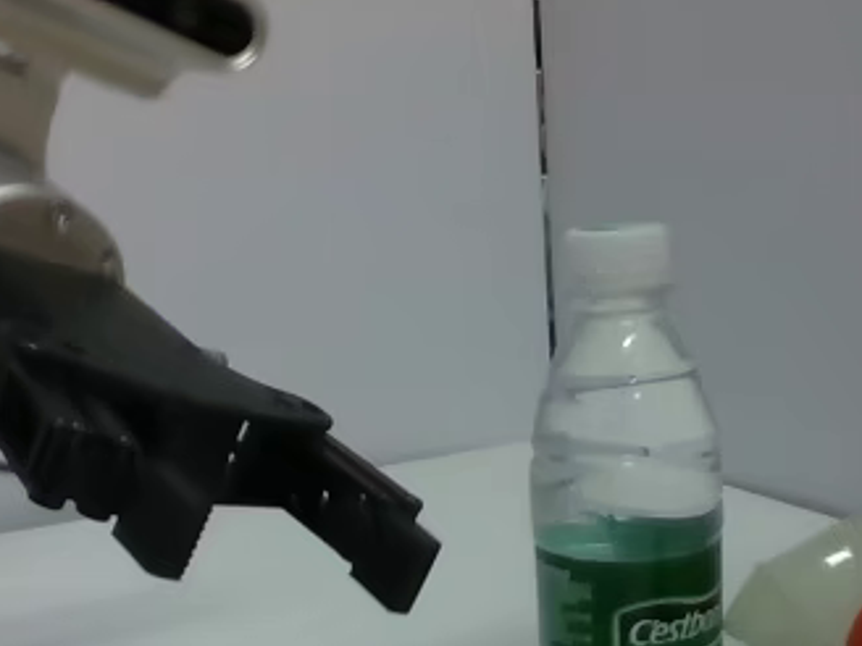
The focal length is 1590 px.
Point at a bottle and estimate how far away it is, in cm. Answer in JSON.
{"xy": [626, 484], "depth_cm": 47.1}
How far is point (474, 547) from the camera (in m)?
0.80
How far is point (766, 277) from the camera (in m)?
0.83
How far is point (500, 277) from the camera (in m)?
1.00
